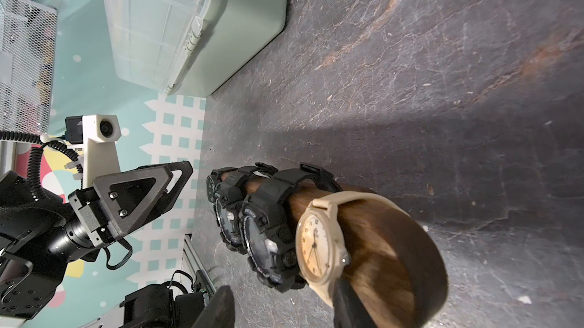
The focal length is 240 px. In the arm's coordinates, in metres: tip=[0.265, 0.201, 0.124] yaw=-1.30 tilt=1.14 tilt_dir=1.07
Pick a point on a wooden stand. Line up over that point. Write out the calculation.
Wooden stand: pixel (395, 273)
Spot straight below the gripper: (315, 298)
Error right in the picture ≈ 0.033 m
Error up in the picture ≈ 0.013 m
Picture right, in the arm's axes = (cos(yaw), sin(yaw)) = (cos(-1.30), sin(-1.30)) = (0.267, -0.964)
Picture up, in the arm's axes = (-sin(yaw), cos(yaw)) = (0.964, 0.267)
Move = error right * picture right + error up * picture up = 0.033 * (0.267, -0.964) + 0.013 * (0.964, 0.267) = (0.021, -0.028) m
Goal = tip + move = (0.265, 0.201) + (0.021, -0.028) = (0.286, 0.173) m
Distance to move = sqrt(0.021^2 + (-0.028)^2) = 0.035 m
Lined up before the move (within 0.02 m)? 0.035 >= 0.02, so no
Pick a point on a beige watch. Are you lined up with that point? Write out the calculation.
Beige watch: pixel (322, 252)
Spot straight below the gripper: (315, 298)
Error right in the picture ≈ 0.008 m
Error up in the picture ≈ 0.018 m
Picture right, in the arm's axes = (cos(yaw), sin(yaw)) = (cos(-1.30), sin(-1.30)) = (0.267, -0.964)
Picture up, in the arm's axes = (-sin(yaw), cos(yaw)) = (0.964, 0.267)
Move = error right * picture right + error up * picture up = 0.008 * (0.267, -0.964) + 0.018 * (0.964, 0.267) = (0.019, -0.003) m
Goal = tip + move = (0.265, 0.201) + (0.019, -0.003) = (0.284, 0.198) m
Distance to move = sqrt(0.019^2 + (-0.003)^2) = 0.019 m
Lined up (within 0.02 m)? 0.019 < 0.02, so yes
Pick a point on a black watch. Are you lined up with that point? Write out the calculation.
Black watch: pixel (229, 191)
Spot straight below the gripper: (315, 298)
Error right in the picture ≈ -0.091 m
Error up in the picture ≈ 0.053 m
Picture right, in the arm's axes = (cos(yaw), sin(yaw)) = (cos(-1.30), sin(-1.30)) = (0.267, -0.964)
Picture up, in the arm's axes = (-sin(yaw), cos(yaw)) = (0.964, 0.267)
Move = error right * picture right + error up * picture up = -0.091 * (0.267, -0.964) + 0.053 * (0.964, 0.267) = (0.027, 0.102) m
Goal = tip + move = (0.265, 0.201) + (0.027, 0.102) = (0.292, 0.303) m
Distance to move = sqrt(0.027^2 + 0.102^2) = 0.106 m
Lined up (within 0.02 m)? 0.106 >= 0.02, so no
